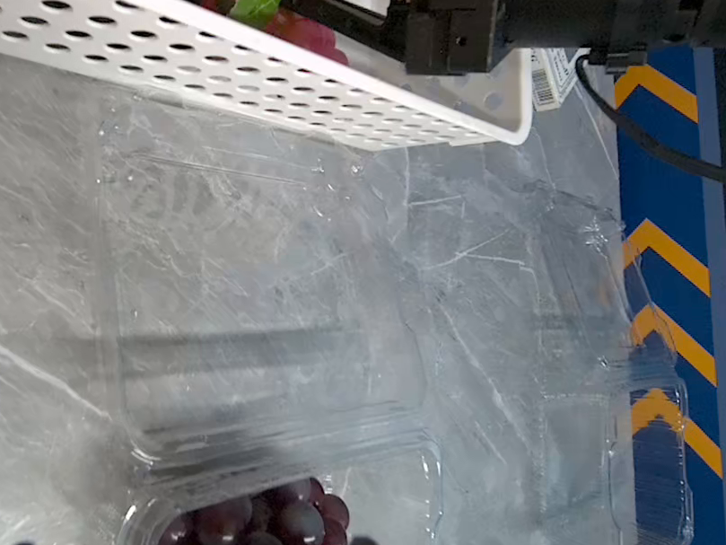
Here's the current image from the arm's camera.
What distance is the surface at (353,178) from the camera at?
About 346 mm
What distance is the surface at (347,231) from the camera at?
About 341 mm
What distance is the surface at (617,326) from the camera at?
About 654 mm
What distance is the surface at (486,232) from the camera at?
About 463 mm
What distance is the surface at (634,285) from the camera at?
About 742 mm
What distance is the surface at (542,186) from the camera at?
About 536 mm
